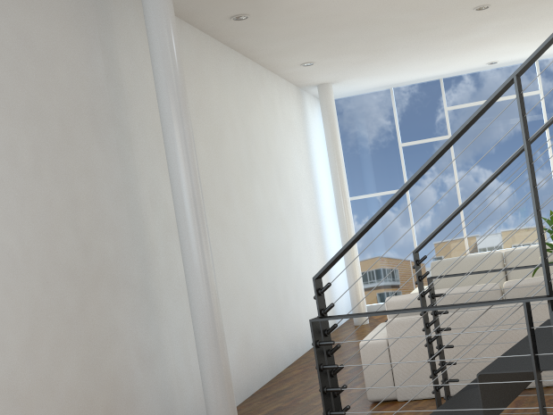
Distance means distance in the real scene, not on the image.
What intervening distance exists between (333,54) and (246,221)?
1843 mm

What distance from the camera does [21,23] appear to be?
10.6 feet

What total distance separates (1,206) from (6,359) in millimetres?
545

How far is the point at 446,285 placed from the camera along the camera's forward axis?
22.1 ft

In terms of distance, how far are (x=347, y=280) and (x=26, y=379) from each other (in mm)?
5993

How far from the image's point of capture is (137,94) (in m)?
4.18

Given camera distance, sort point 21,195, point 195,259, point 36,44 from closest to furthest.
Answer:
point 21,195, point 36,44, point 195,259

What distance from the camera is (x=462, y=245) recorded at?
849 centimetres

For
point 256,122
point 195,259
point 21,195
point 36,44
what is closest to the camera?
point 21,195

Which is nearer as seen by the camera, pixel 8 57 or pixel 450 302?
pixel 8 57

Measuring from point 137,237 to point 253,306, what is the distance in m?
1.69

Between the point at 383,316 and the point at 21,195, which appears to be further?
the point at 383,316

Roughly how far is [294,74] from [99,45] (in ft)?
11.4

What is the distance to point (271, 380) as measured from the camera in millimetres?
5489

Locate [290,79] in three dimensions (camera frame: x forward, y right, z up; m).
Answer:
(7.39, 0.14, 1.18)

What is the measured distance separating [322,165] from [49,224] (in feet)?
17.5

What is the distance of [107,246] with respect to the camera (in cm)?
360

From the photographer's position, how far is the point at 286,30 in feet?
18.4

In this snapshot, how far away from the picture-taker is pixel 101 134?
3.72 m

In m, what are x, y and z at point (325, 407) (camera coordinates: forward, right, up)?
(2.48, 0.16, -0.63)

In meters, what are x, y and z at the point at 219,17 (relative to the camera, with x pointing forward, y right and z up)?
(5.05, -0.36, 1.19)

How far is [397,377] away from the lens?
4.20 metres

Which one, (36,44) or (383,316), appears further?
(383,316)
